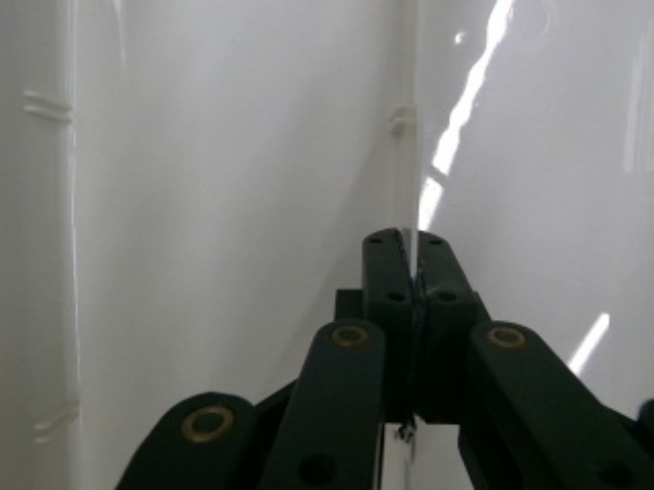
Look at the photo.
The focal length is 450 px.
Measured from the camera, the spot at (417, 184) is 15.6 cm away.
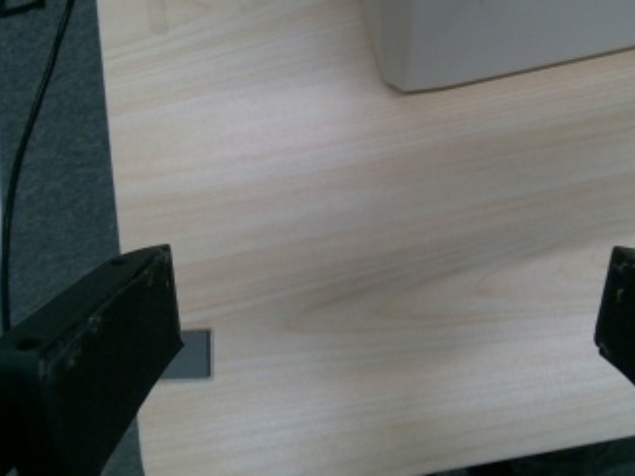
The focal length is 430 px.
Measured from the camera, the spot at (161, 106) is 22.1 cm away.
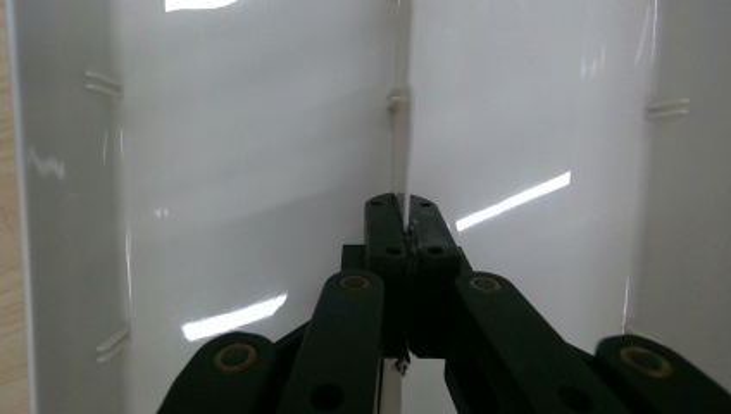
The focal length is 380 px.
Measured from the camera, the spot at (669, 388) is 5.3 cm away.
